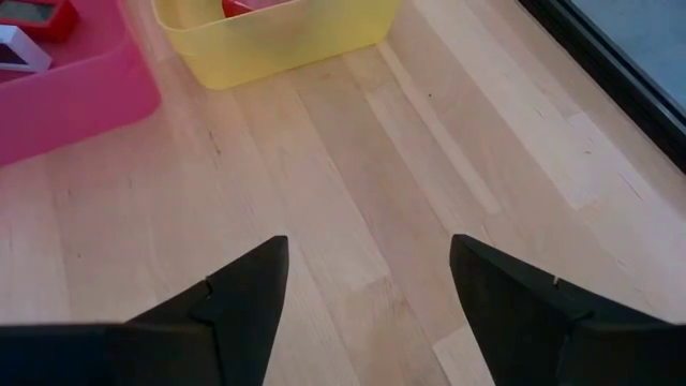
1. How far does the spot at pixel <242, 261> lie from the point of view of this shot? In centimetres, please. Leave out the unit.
9
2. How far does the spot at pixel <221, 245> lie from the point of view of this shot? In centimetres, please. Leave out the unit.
23
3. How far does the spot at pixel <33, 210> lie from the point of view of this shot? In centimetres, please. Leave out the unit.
23
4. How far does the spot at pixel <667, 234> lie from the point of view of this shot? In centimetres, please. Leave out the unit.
24
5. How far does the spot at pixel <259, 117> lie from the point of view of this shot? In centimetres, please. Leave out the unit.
27
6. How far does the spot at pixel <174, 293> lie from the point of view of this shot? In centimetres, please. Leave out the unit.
22
